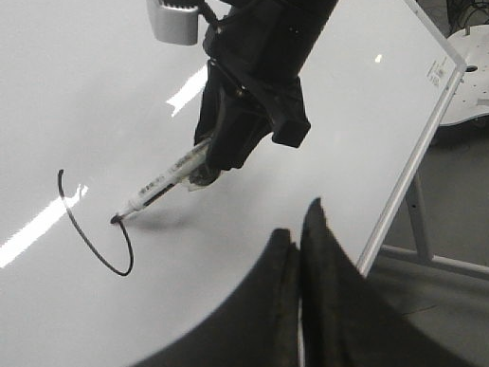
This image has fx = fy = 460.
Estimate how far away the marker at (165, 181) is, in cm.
38.3
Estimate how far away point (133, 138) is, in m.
0.41
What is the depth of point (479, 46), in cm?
193.2
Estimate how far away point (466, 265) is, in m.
1.25
